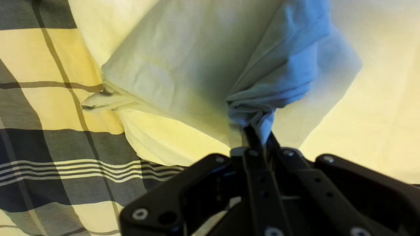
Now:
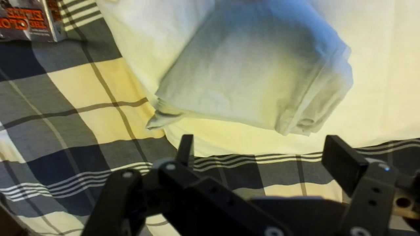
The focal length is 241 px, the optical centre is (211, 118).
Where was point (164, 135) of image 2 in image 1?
[122, 132]
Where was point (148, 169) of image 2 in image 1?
[99, 168]
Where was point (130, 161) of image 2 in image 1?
[78, 156]
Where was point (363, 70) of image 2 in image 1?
[368, 91]
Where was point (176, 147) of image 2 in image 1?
[134, 149]
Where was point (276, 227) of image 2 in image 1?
on the gripper
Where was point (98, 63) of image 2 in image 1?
[51, 30]
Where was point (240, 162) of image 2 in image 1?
hidden
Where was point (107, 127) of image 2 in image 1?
[55, 112]
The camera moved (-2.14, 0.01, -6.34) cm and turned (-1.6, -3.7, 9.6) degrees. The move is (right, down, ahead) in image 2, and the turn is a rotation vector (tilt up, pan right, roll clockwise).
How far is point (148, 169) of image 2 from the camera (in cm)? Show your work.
Match in image 1: (99, 168)
Lens distortion: small
Without the rotation = (99, 168) rotated by (1.6, 3.7, -9.6) degrees = (127, 176)
Shift in x = 127 - 148 = -21 px
Pixels from centre = 127 - 211 = -84 px
Depth = (focal length × move right - pixels from centre × move ahead) / shift = (241 × (-2.14) - (-84) × (-6.34)) / (-21) = (-515.74 - 532.56) / (-21) = -1048.3 / (-21) = 49.9 cm
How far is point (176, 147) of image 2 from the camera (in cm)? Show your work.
Match in image 1: (134, 149)
Lens distortion: small
Without the rotation = (134, 149) rotated by (1.6, 3.7, -9.6) degrees = (157, 153)
Shift in x = 157 - 176 = -19 px
Pixels from centre = 157 - 211 = -54 px
Depth = (focal length × move right - pixels from centre × move ahead) / shift = (241 × (-2.14) - (-54) × (-6.34)) / (-19) = (-515.74 - 342.36) / (-19) = -858.1 / (-19) = 45.2 cm
